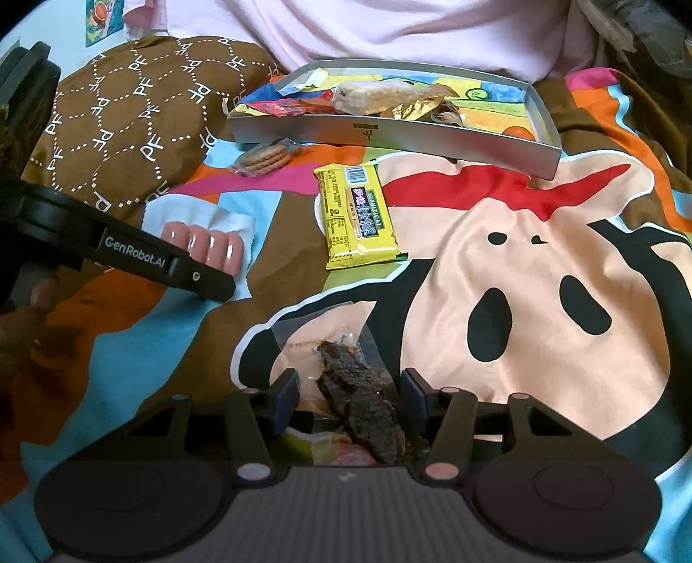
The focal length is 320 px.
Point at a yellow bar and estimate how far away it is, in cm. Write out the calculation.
Location: (357, 217)
Edges: (323, 218), (388, 209)
Size in the image = √((388 - 323)² + (218 - 209)²) = 66 px
Real size ≈ 5.1 cm
Depth = focal length · real size / size in the image = 320 · 5.1 / 66 = 24.7 cm
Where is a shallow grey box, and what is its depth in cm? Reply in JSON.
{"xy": [389, 139], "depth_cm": 26.8}
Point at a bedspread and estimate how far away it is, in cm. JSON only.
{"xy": [498, 269], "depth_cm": 19.2}
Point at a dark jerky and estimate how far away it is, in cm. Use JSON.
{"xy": [368, 403], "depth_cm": 12.4}
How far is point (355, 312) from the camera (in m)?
0.196
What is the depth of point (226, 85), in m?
0.337
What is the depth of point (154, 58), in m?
0.316
